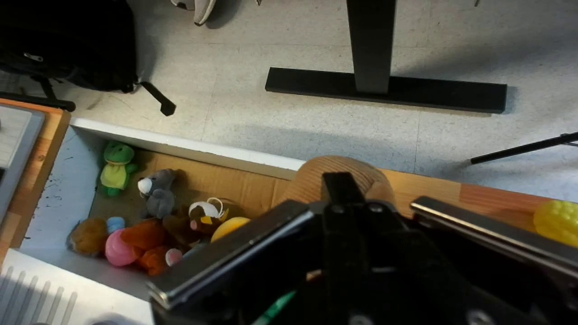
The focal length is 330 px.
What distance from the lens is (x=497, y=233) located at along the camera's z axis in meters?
0.11

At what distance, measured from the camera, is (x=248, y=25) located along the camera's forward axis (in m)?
1.07

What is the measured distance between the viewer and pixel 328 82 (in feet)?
3.09

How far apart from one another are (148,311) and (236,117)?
935 mm

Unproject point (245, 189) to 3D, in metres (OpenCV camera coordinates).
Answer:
(-0.053, 0.034, 0.414)

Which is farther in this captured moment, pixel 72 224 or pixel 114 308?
pixel 72 224

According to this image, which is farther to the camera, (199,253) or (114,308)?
(114,308)

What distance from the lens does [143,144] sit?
1.354 ft

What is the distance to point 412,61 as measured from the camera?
0.93 meters

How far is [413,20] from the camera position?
3.147ft

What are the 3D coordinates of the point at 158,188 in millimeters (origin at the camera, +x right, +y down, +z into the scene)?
(-160, 32, 409)

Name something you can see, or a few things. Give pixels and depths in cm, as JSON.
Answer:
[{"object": "multicoloured plush toys", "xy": [143, 235], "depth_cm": 39.5}]

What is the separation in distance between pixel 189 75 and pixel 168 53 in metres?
0.13

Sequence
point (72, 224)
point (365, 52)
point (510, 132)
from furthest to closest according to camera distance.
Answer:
1. point (510, 132)
2. point (365, 52)
3. point (72, 224)

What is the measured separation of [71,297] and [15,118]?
22.3 centimetres

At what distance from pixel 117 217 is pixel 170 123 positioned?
2.100ft

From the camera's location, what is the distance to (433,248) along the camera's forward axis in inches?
3.79

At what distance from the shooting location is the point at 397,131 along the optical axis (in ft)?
2.87
